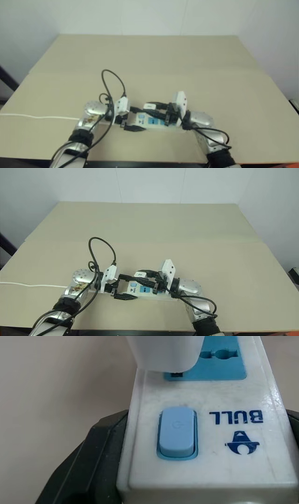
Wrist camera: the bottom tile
[INFO] the blue switch @ (177, 433) measured width: 1.3cm
[INFO] the blue switch @ (177, 433) depth (from camera): 8.2cm
